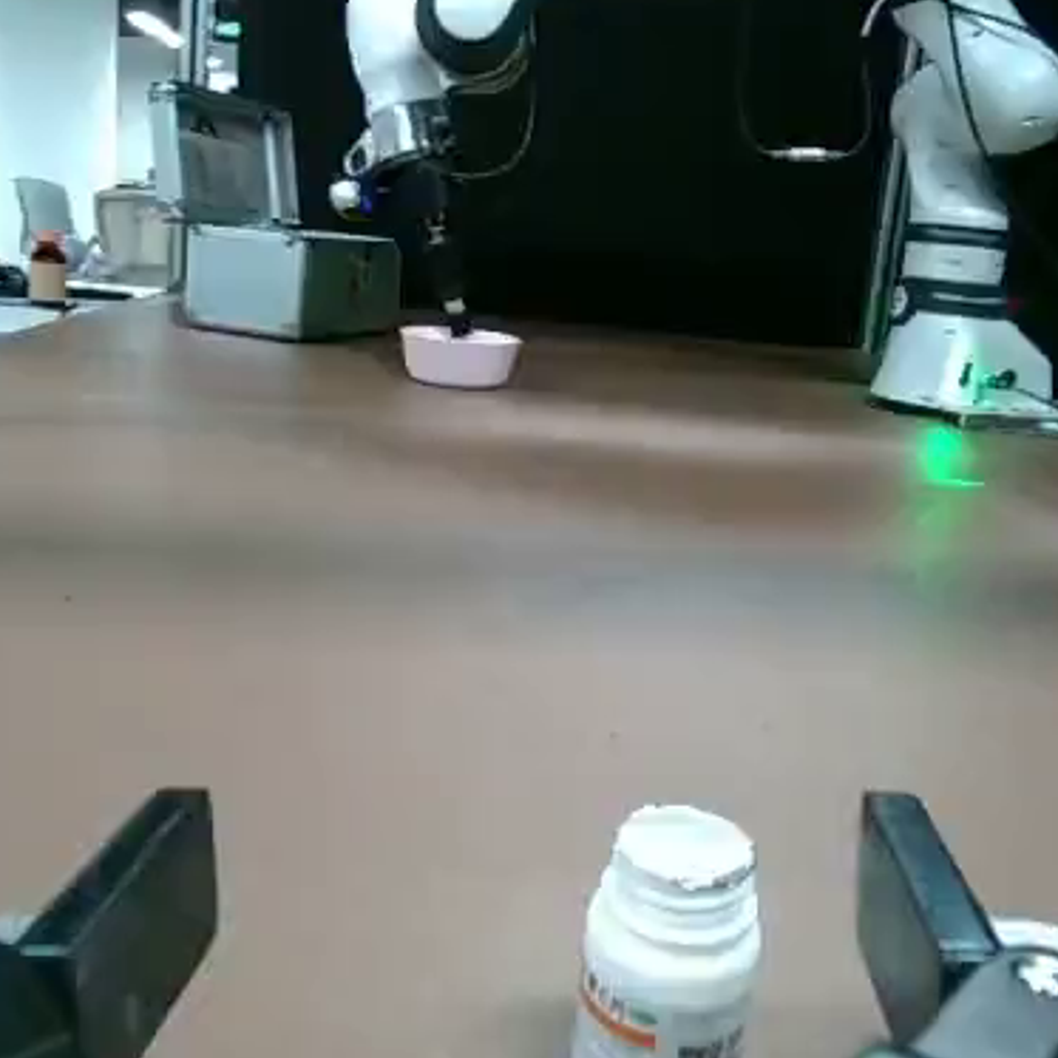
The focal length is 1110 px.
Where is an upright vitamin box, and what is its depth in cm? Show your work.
Position in the image: (667, 962)
Edges: (583, 954), (755, 973)
Size in pixels = √((755 − 583)² + (973 − 954)²) = 173 px
Actual size ≈ 3.2 cm
Depth = focal length × actual size ÷ size in pixels = 1110 × 3.2 ÷ 173 = 20.5 cm
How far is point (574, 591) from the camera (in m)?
0.512
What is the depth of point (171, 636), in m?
0.413
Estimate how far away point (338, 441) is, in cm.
77.3
